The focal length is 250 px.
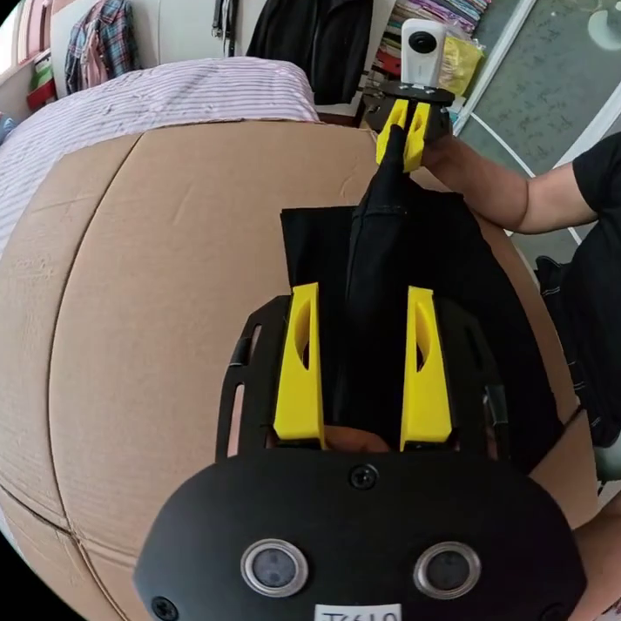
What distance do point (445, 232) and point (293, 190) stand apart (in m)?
0.273

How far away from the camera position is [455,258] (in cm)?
32.2

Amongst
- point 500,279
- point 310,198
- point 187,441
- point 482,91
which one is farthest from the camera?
point 482,91

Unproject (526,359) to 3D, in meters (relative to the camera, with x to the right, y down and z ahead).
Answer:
(0.309, 0.081, 0.264)

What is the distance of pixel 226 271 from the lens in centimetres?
33.4

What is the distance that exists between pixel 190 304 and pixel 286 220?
18.2 centimetres

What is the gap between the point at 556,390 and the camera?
30.3cm

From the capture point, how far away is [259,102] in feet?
1.985

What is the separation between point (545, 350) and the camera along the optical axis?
33.5cm

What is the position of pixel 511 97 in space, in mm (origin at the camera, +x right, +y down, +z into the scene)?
(1517, -1693, 1006)

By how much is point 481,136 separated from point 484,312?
2.318 m

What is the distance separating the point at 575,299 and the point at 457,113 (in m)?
2.351

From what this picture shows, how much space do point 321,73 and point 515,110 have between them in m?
1.570

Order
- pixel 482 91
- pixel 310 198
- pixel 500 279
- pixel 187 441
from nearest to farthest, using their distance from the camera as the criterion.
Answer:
pixel 187 441 < pixel 500 279 < pixel 310 198 < pixel 482 91

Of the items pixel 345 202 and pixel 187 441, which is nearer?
pixel 187 441

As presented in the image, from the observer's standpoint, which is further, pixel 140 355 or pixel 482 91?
pixel 482 91

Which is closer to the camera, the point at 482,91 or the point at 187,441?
the point at 187,441

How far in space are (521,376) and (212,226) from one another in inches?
20.31

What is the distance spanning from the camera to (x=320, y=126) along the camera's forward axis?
0.532 metres

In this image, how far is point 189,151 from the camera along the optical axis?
441mm

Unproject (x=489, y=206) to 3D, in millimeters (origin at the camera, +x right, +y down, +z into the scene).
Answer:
(375, -219, 399)

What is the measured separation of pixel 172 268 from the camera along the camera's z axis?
0.329 metres

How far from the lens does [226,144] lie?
1.507ft
